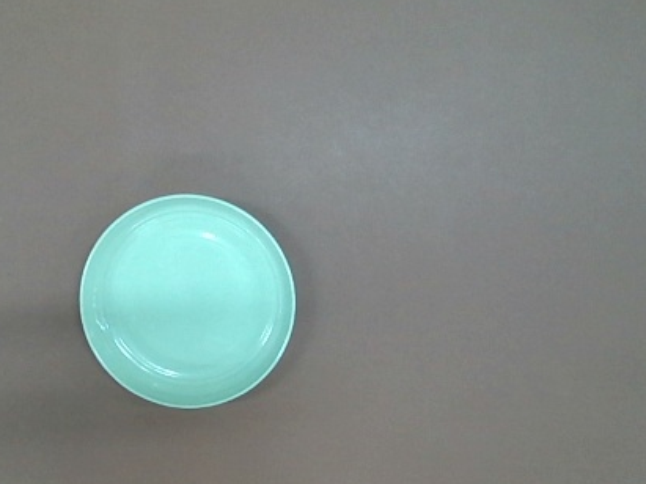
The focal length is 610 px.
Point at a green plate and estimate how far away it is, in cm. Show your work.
Position in the image: (186, 288)
Endpoints: (140, 206), (235, 396)
Size in the image = √((235 − 140)² + (396 − 206)²) = 212 px
Real size ≈ 19.6 cm
Depth = focal length × real size ÷ size in the image = 610 × 19.6 ÷ 212 = 56.4 cm
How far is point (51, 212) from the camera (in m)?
0.57
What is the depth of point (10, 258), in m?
0.58
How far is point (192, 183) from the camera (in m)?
0.57
